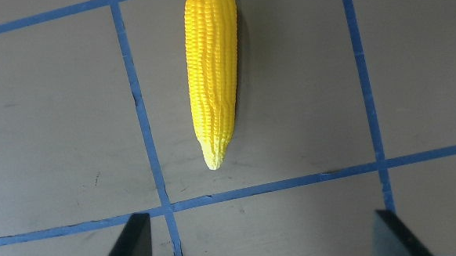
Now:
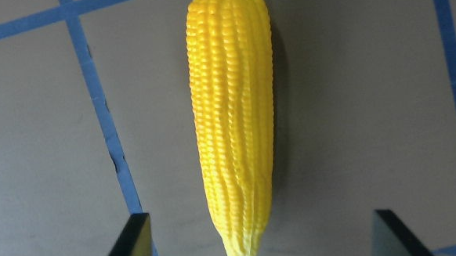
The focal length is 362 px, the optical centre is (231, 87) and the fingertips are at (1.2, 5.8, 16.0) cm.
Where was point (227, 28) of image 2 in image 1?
[208, 9]
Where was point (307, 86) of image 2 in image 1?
[261, 52]
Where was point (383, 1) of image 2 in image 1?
[310, 0]
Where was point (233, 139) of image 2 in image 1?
[209, 76]
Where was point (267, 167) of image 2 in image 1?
[230, 98]
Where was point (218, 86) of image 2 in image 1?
[201, 43]
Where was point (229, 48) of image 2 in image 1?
[208, 20]
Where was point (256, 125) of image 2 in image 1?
[223, 68]
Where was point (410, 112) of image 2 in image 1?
[328, 72]
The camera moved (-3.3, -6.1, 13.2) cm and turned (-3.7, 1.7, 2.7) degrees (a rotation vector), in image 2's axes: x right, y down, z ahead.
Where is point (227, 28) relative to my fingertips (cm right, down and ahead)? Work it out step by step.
Match in image 1: (208, 9)
Lens distortion: small
With the camera's turn undone = (208, 9) rotated by (3.7, -1.7, -2.7) degrees = (192, -15)
Parallax in y = -15 - 28 = -43 px
Pixels from centre = -15 - 87 = -102 px
Depth = (focal length · move down - pixels from centre · move ahead) / parallax = (362 · (-6.1) - (-102) · 13.2) / (-43) = (-2208.2 - (-1346.4)) / (-43) = -861.8 / (-43) = 20.0 cm
Right of the camera = (x - centre x) · depth / focal length = (227 - 231) · 20.0 / 362 = -0.2 cm
Down from the camera = (y - centre y) · depth / focal length = (28 - 87) · 20.0 / 362 = -3.3 cm
From the fingertips = (right, down, depth) - fingertips = (-0.2, -3.3, 20.0) - (1.2, 5.8, 16.0) = (-1.4, -9.1, 4.0) cm
Between the fingers? no
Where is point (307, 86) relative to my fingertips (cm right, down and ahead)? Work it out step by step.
Match in image 1: (261, 52)
Lens distortion: small
With the camera's turn undone = (261, 52) rotated by (3.7, -1.7, -2.7) degrees = (248, 27)
Parallax in x = 248 - 307 = -59 px
Pixels from centre = 248 - 231 = 17 px
Depth = (focal length · move right - pixels from centre · move ahead) / parallax = (362 · (-3.3) - 17 · 13.2) / (-59) = (-1194.6 - 224.4) / (-59) = -1419 / (-59) = 24.1 cm
Right of the camera = (x - centre x) · depth / focal length = (307 - 231) · 24.1 / 362 = 5.1 cm
Down from the camera = (y - centre y) · depth / focal length = (86 - 87) · 24.1 / 362 = -0.1 cm
From the fingertips = (right, down, depth) - fingertips = (5.1, -0.1, 24.1) - (1.2, 5.8, 16.0) = (3.9, -5.9, 8.1) cm
Between the fingers? no
